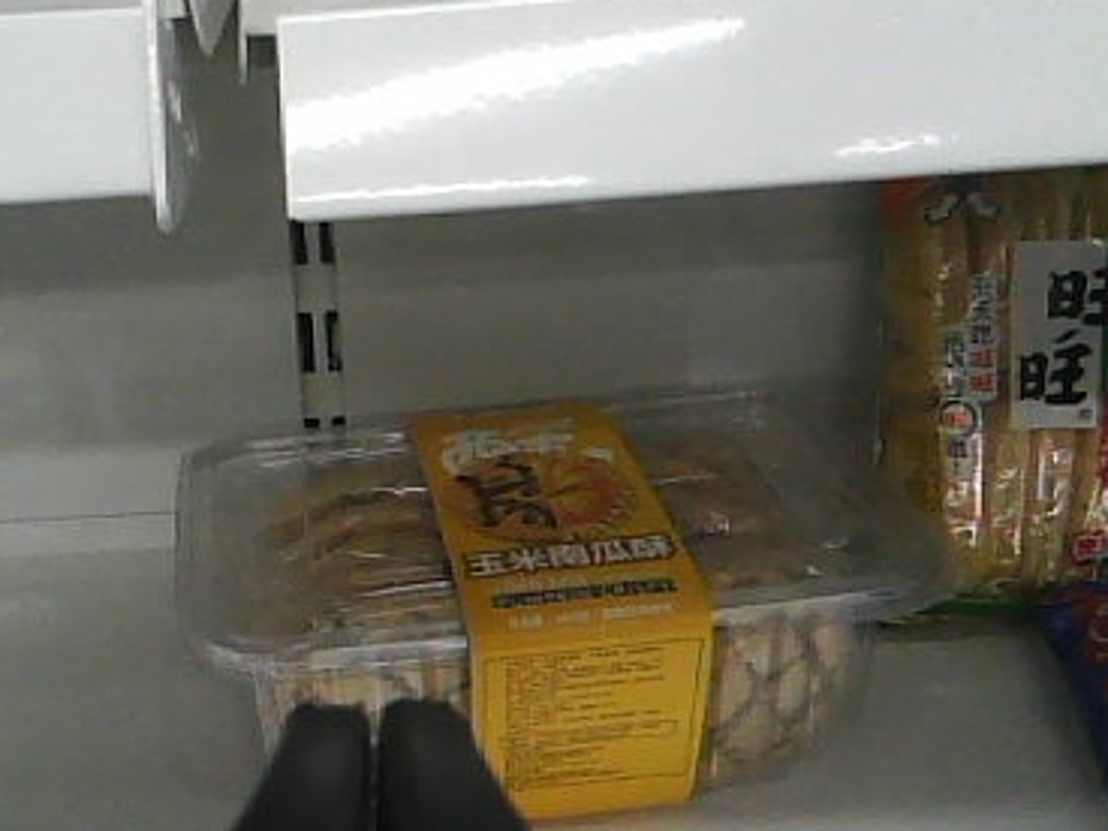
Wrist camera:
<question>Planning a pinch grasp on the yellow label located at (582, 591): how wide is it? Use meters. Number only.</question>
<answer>0.072</answer>
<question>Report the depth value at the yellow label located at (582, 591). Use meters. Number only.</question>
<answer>0.441</answer>
